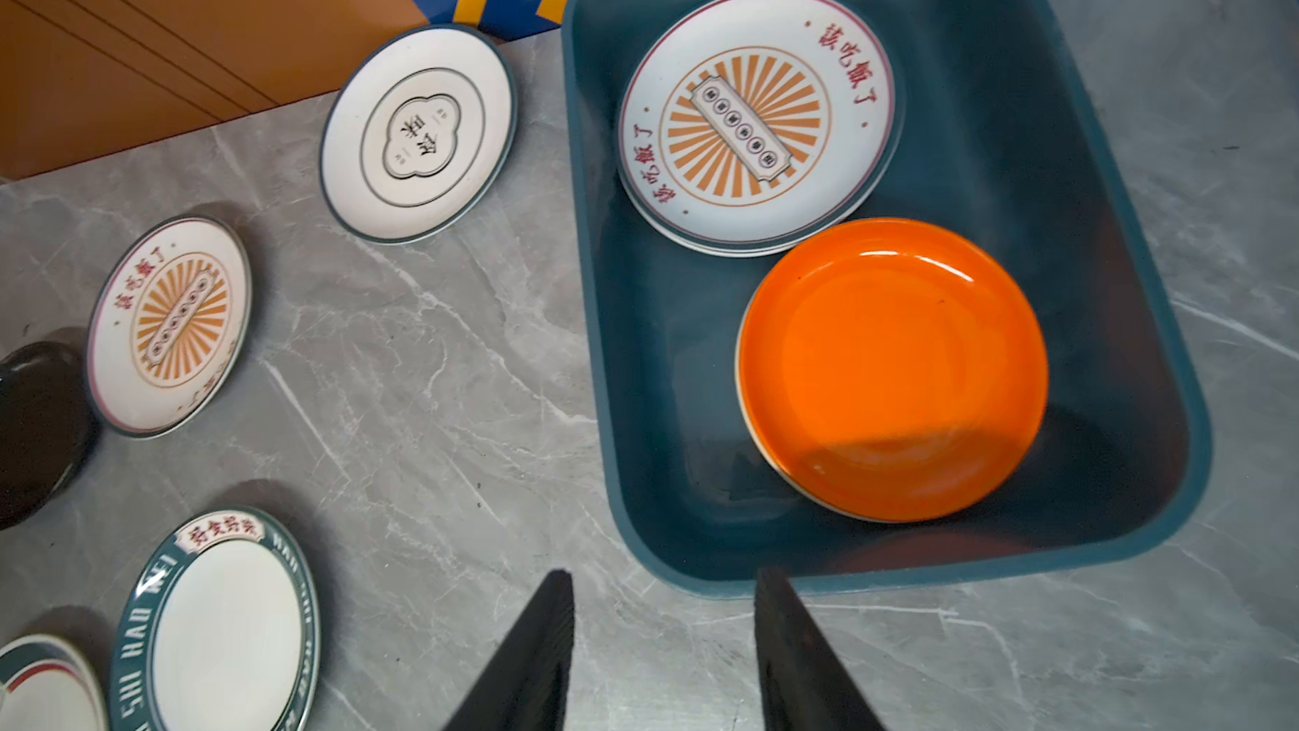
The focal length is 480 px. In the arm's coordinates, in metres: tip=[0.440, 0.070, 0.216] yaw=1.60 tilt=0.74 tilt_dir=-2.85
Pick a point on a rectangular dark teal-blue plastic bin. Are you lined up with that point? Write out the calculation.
Rectangular dark teal-blue plastic bin: pixel (1003, 166)
Where the gripper would land if lowered straight down: (744, 502)
Offset right in the image ≈ 0.152 m
Offset up in the image ≈ 0.173 m
Image right, in the arm's axes = (cos(yaw), sin(yaw)) = (cos(1.60), sin(1.60)) = (-0.029, 1.000)
Image up, in the arm's axes = (-sin(yaw), cos(yaw)) = (-1.000, -0.029)
Move = offset right × image right + offset up × image up = 0.152 × (-0.029, 1.000) + 0.173 × (-1.000, -0.029) = (-0.177, 0.147) m
Target = tip + move = (0.440, 0.070) + (-0.177, 0.147) = (0.263, 0.217) m
Distance to move = √((-0.177)² + 0.147²) = 0.230 m
Lined up (within 0.02 m)? 0.230 ≥ 0.02, so no
